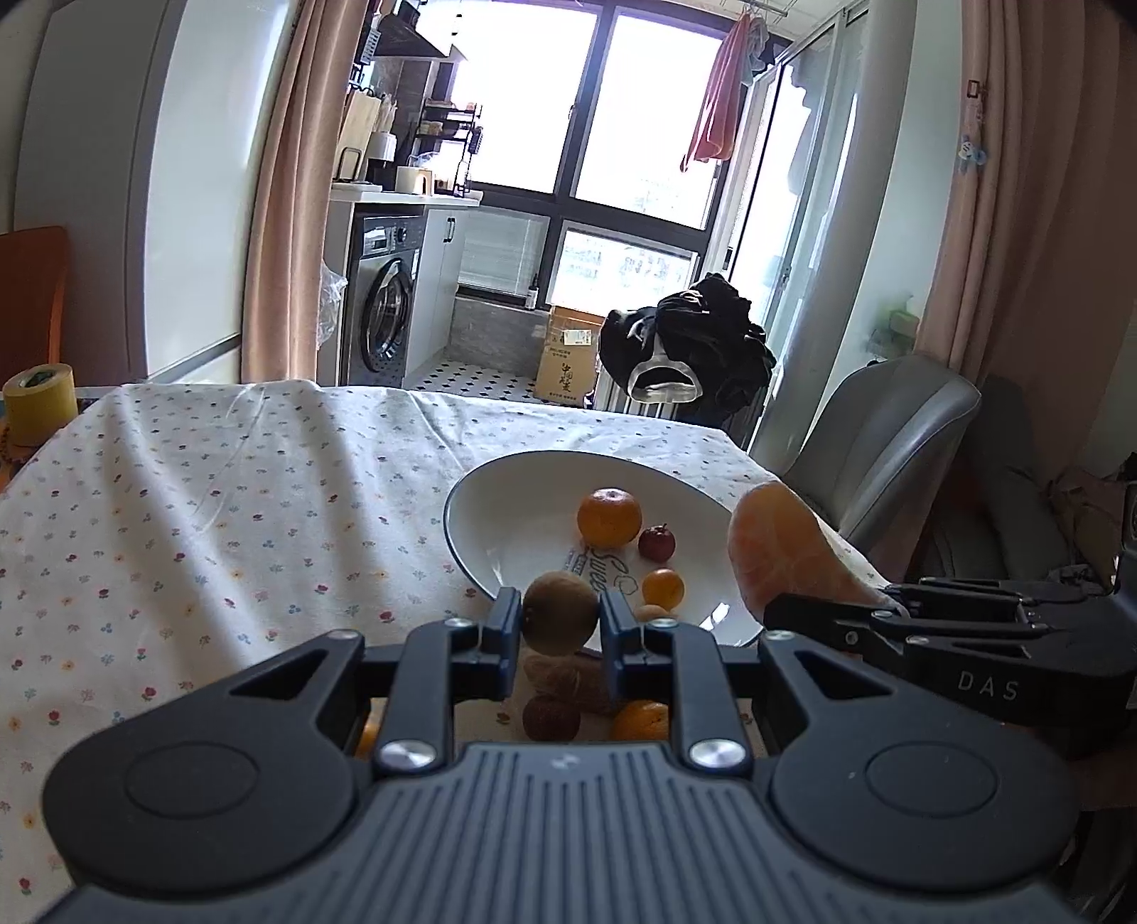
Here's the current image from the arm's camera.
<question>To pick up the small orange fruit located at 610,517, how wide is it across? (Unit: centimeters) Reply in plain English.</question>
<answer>Best guess: 4.3 cm.</answer>
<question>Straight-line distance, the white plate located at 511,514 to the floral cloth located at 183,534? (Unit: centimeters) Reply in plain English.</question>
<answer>That's roughly 21.3 cm.</answer>
